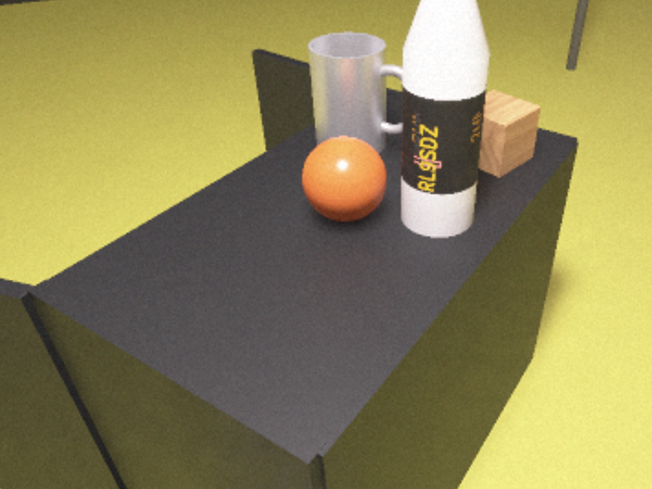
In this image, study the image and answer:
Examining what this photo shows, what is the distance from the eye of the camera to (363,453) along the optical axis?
0.357 metres

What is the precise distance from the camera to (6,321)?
0.460 m

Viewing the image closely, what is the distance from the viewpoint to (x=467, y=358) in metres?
0.483

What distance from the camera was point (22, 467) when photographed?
62.6 centimetres

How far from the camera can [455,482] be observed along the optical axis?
60.5 cm

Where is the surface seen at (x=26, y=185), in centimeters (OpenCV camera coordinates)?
(-55.4, -11.2, 120.6)

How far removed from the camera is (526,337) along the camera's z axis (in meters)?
0.671

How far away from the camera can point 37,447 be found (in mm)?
583

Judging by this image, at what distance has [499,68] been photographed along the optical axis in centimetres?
157.6

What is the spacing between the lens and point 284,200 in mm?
509
